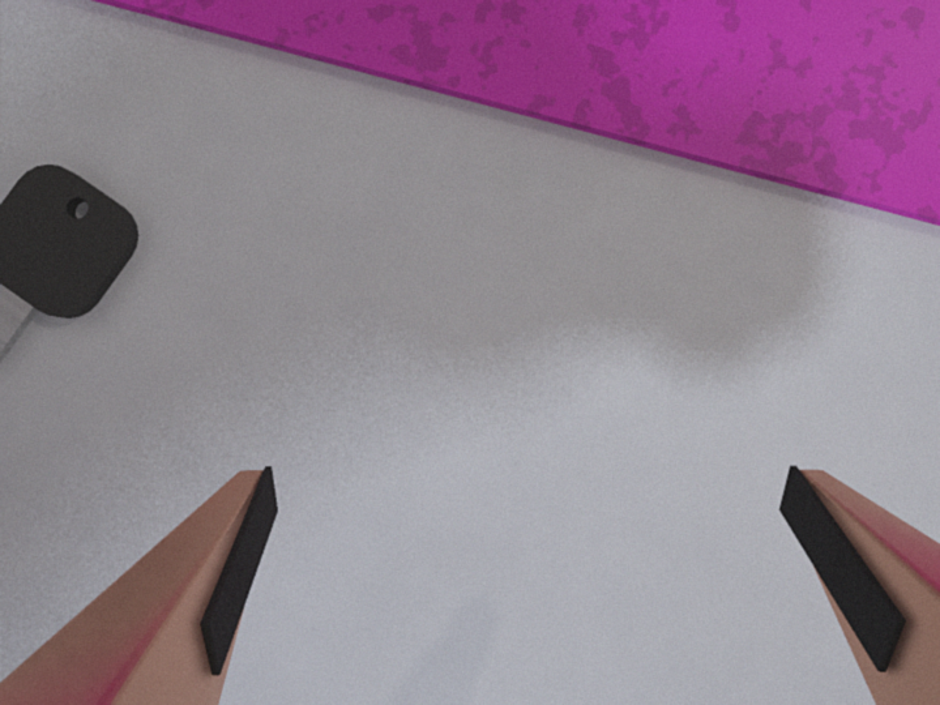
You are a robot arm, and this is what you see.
Query: How far does the arm still need to advance before the fingertips are even with the key?
A. 6 cm
B. 3 cm
Result: A.
Query: L/R offset to the key from the tips?
A. left 8 cm
B. right 8 cm
Result: A.
Query: For the spot at pixel x=627, y=631, what's the left/right correction for the gripper?
A. left 2 cm
B. right 2 cm
Result: B.
Query: Can you confirm the jaws are lined up with the spot at pixel x=333, y=297 to within 2 cm?
A. No
B. Yes
Result: A.
